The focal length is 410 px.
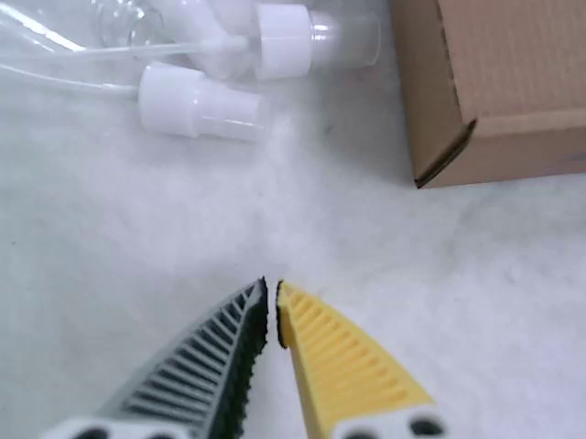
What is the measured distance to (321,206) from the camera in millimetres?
155

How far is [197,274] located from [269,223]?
3.3 centimetres

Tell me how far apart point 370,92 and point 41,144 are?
0.427 ft

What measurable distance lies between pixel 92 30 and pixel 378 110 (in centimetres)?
11.6

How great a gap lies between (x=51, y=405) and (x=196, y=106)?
12.0 cm

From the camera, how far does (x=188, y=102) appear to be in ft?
0.466

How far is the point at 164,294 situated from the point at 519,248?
13.2 centimetres

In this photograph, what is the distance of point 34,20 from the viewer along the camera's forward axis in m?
0.165

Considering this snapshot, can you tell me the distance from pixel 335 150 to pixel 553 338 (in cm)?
10.4

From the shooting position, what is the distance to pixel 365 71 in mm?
161

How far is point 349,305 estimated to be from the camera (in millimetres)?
151

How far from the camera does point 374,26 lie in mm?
153

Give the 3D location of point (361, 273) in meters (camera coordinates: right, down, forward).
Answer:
(0.025, 0.020, 0.152)

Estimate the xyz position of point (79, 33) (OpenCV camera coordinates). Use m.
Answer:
(-0.085, -0.074, 0.163)

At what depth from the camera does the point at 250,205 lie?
15.6 centimetres

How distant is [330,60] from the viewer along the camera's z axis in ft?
0.499

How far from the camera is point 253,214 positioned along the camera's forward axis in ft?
0.511

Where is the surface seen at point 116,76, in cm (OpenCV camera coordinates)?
(-6.9, -5.6, 16.1)
